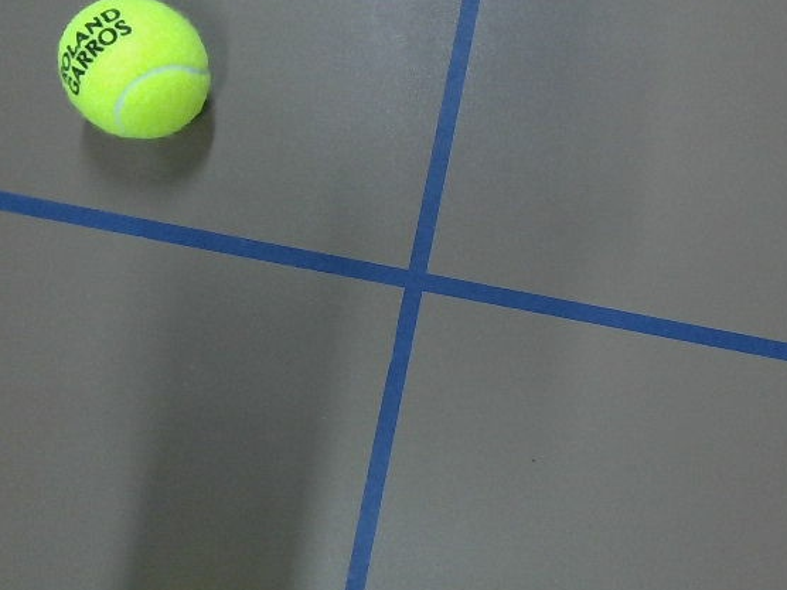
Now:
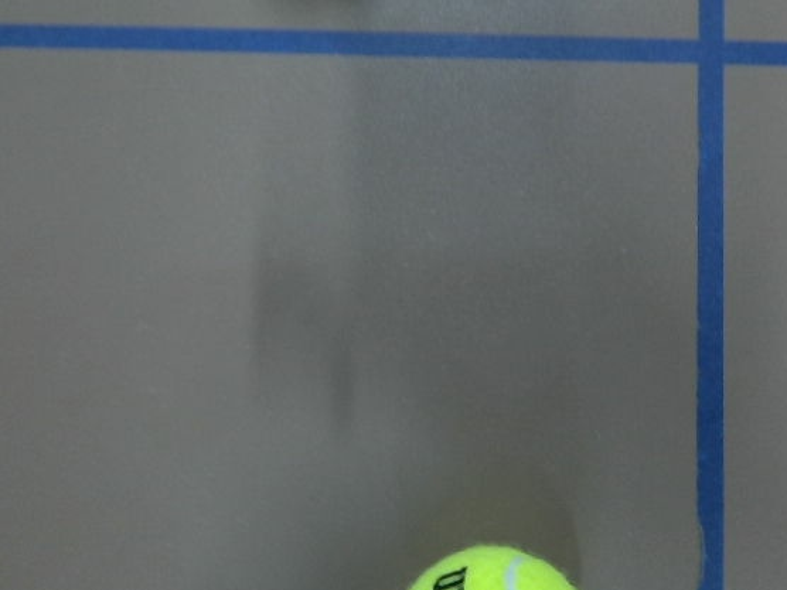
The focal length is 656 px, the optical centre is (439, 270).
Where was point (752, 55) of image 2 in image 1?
[445, 289]
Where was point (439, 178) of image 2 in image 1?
[200, 345]
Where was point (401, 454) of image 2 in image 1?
[134, 546]
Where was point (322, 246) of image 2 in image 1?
[103, 382]
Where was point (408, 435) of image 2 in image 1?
[142, 532]
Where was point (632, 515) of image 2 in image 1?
out of view
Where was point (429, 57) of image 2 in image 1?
[211, 252]
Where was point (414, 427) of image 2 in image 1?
[147, 528]
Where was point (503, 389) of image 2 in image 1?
[218, 509]
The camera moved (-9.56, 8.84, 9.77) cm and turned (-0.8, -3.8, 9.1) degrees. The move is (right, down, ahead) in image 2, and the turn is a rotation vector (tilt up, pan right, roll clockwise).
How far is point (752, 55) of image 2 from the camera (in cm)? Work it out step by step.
In image 1: (445, 289)
Lens distortion: small
Without the rotation = (445, 289) rotated by (0.8, 3.8, -9.1) degrees = (491, 275)
Disparity in x = 491 - 752 = -261 px
Pixels from centre = 491 - 439 = 52 px
Depth = (focal length × move right - pixels from centre × move ahead) / disparity = (656 × (-9.56) - 52 × 9.77) / (-261) = (-6271.36 - 508.04) / (-261) = -6779.4 / (-261) = 26.0 cm
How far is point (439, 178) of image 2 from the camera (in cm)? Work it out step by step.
In image 1: (200, 345)
Lens distortion: small
Without the rotation = (200, 345) rotated by (0.8, 3.8, -9.1) degrees = (262, 367)
Disparity in y = 367 - 178 = 189 px
Pixels from centre = 367 - 270 = 97 px
Depth = (focal length × move down - pixels from centre × move ahead) / disparity = (656 × 8.84 - 97 × 9.77) / 189 = (5799.04 - 947.69) / 189 = 4851.35 / 189 = 25.7 cm
